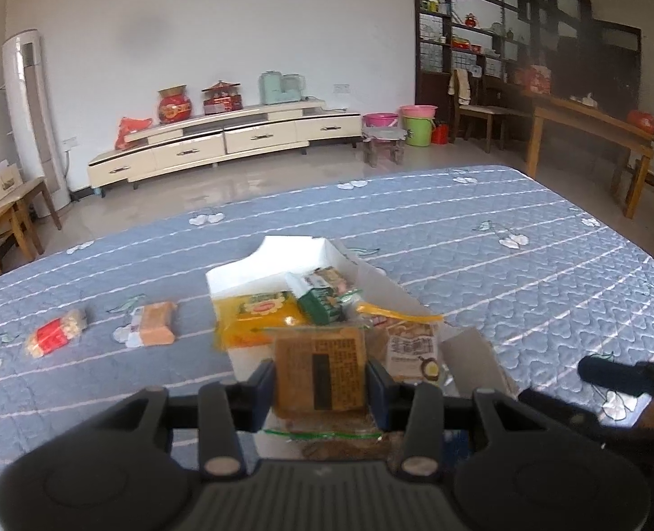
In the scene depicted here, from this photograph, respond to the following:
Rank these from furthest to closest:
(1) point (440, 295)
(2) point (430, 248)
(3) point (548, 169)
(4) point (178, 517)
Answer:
(3) point (548, 169) > (2) point (430, 248) > (1) point (440, 295) > (4) point (178, 517)

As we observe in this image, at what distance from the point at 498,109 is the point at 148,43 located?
10.051 feet

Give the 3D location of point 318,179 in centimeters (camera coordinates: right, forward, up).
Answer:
(-5.1, 212.6, 55.2)

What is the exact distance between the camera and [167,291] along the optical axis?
388 millimetres

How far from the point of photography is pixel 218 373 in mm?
283

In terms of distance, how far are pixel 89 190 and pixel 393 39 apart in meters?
2.833

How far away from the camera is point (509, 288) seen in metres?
0.372

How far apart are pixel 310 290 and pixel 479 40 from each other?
3678mm

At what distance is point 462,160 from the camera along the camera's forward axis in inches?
96.76

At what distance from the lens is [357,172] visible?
2.229 m

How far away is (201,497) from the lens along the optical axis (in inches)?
1.84

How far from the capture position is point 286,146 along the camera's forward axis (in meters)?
2.491

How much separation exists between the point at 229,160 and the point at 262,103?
536mm

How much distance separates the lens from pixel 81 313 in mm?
333

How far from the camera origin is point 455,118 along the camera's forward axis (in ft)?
9.234

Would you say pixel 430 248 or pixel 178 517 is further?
pixel 430 248

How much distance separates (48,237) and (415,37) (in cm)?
329.9

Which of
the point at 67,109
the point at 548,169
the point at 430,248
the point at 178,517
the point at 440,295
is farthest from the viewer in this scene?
the point at 548,169

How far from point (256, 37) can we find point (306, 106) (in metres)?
0.706

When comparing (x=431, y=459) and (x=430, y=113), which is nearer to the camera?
(x=431, y=459)

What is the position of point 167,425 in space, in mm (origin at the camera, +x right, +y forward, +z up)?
(-43, 76, -42)

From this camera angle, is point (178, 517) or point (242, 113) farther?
point (242, 113)

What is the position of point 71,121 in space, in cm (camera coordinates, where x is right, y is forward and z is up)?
(-193.8, 186.4, 116.1)
